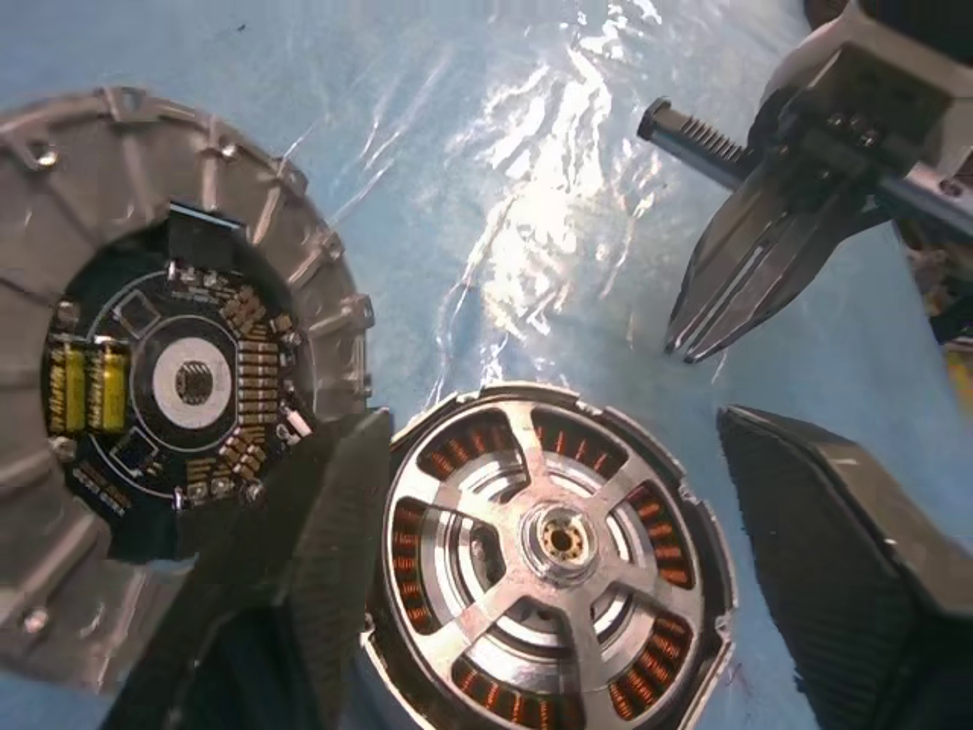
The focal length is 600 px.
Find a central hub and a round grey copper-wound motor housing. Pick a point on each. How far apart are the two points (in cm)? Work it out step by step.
Central hub: pixel (558, 536), depth ≈ 14.1 cm
Round grey copper-wound motor housing: pixel (99, 163), depth ≈ 8.7 cm
Offset in the image plane ≈ 10.2 cm
Depth offset = 14.1 − 8.7 = 5.4 cm
Straight-line distance = √(offset in the image plane² + depth offset²) = √(10.2² + 5.4²) = 11.5 cm
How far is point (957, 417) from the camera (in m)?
0.276
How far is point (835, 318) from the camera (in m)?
0.291
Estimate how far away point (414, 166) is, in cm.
27.5
